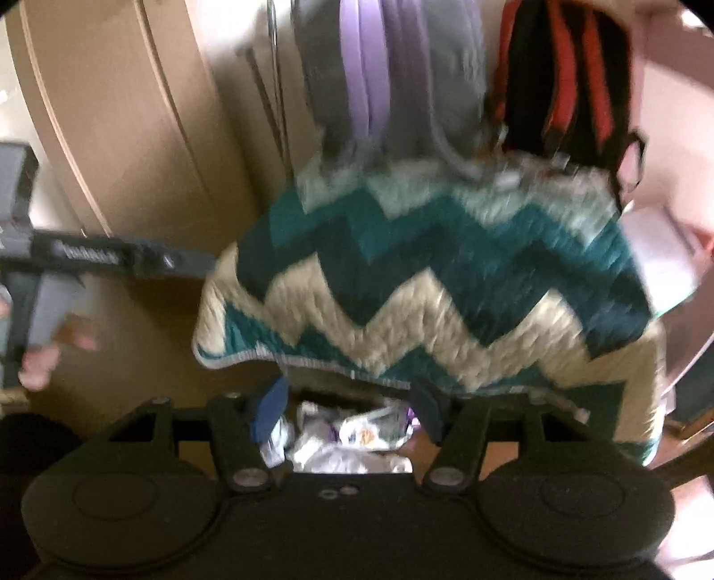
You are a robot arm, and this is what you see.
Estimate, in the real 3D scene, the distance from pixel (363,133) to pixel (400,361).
Looks like 13.4 in.
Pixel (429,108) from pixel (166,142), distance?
About 28.7 in apart.
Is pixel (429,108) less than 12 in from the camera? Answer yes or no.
no
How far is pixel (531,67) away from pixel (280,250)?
It comes to 20.8 in.
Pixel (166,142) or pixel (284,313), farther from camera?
The more distant is pixel (166,142).
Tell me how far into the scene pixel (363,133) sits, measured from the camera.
About 18.1 in from the camera.
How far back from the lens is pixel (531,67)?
15.7 in from the camera.
